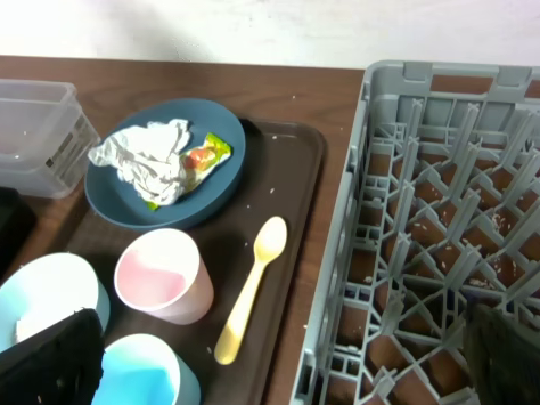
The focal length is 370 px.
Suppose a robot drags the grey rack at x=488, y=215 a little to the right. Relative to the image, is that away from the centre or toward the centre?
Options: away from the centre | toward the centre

away from the centre

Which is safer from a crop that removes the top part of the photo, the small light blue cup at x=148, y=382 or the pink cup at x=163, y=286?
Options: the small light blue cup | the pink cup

the small light blue cup

